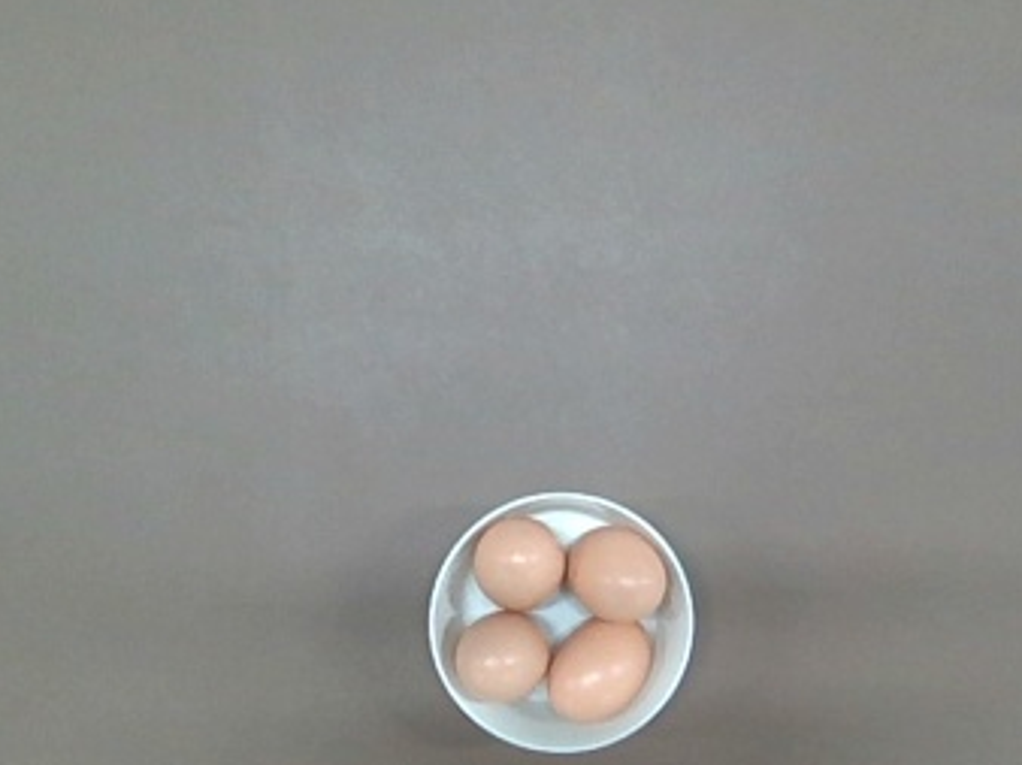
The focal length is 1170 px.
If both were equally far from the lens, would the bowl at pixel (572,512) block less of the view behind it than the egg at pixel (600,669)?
no
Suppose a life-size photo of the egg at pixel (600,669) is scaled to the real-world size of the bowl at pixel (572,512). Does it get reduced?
no
